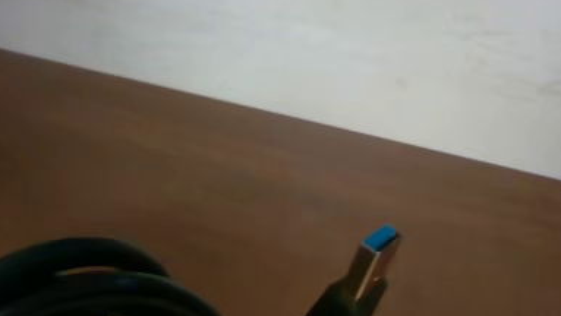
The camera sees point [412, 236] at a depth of 55.1 cm.
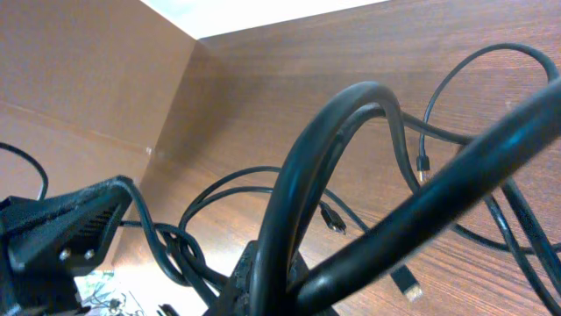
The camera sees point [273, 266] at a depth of 6.7 cm.
